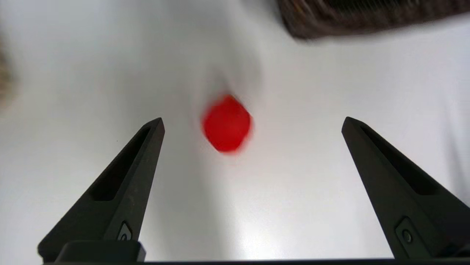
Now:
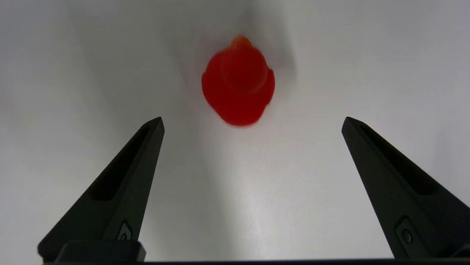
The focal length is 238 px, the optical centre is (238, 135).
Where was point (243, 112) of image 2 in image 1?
[228, 143]
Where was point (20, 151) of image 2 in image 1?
[72, 172]
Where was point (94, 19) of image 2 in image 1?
[132, 84]
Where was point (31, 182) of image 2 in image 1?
[75, 195]
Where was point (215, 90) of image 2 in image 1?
[209, 128]
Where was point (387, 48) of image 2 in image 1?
[337, 99]
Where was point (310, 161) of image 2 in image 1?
[285, 183]
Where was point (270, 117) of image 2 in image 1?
[252, 149]
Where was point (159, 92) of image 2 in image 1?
[172, 131]
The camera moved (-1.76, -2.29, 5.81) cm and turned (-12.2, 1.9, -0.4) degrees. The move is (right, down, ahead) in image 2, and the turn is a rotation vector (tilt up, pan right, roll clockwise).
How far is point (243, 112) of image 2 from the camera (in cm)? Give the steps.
Match in image 1: (228, 143)
Lens distortion: small
Corrected for the turn = (228, 143) rotated by (12.2, -1.9, 0.4) degrees = (220, 92)
Shift in x = 220 − 243 = -23 px
Pixels from centre = 220 − 238 = -18 px
Depth = (focal length × move right − pixels from centre × move ahead) / shift = (238 × (-1.76) − (-18) × 5.81) / (-23) = (-418.88 − (-104.58)) / (-23) = -314.3 / (-23) = 13.7 cm
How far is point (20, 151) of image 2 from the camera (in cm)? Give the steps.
Match in image 1: (72, 172)
Lens distortion: small
Corrected for the turn = (72, 172) rotated by (12.2, -1.9, 0.4) degrees = (62, 120)
Shift in x = 62 − 20 = 42 px
Pixels from centre = 62 − 238 = -176 px
Depth = (focal length × move right − pixels from centre × move ahead) / shift = (238 × (-1.76) − (-176) × 5.81) / 42 = (-418.88 − (-1022.56)) / 42 = 603.68 / 42 = 14.4 cm
